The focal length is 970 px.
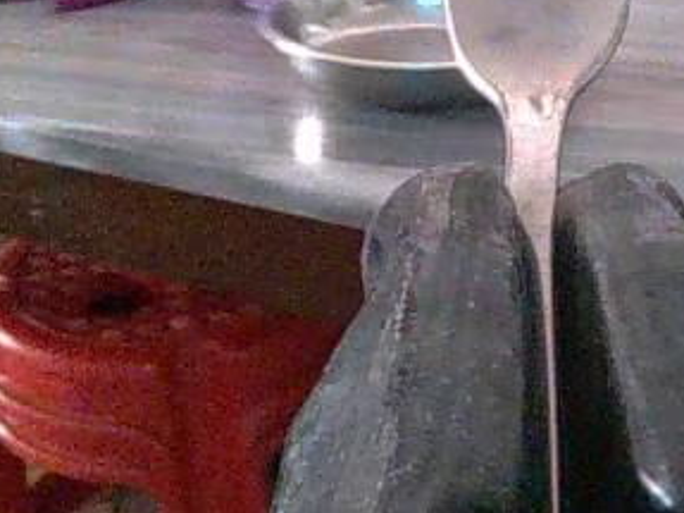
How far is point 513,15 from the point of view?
0.373 ft

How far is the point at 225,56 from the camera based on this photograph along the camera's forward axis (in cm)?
50.5

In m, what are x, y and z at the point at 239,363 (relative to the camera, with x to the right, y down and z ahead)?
(-0.074, 0.078, 0.734)

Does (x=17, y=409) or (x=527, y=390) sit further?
(x=17, y=409)

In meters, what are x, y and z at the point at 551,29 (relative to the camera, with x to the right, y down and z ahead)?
(0.025, -0.027, 0.112)

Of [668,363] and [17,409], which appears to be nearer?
[668,363]

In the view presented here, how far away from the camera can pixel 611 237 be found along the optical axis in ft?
0.264

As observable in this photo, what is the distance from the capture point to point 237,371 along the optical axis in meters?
0.734

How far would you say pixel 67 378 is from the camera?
2.496 feet

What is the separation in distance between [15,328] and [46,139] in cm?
38.5

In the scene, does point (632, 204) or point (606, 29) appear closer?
point (632, 204)

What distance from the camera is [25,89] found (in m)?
0.484

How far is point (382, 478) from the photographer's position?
0.059 meters

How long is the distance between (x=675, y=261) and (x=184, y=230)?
0.364 metres

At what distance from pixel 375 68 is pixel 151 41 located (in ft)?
0.580

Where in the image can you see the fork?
(537,5)

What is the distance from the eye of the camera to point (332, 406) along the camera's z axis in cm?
6.7

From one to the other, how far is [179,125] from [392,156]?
0.102 m
